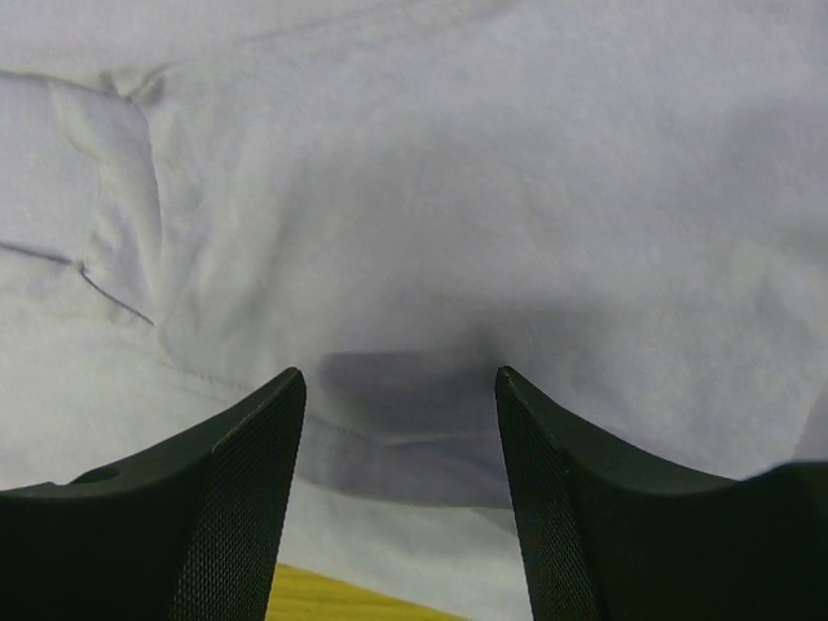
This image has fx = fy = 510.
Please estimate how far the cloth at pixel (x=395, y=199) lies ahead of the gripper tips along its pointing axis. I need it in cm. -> 4 cm
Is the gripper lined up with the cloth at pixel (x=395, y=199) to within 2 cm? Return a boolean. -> false
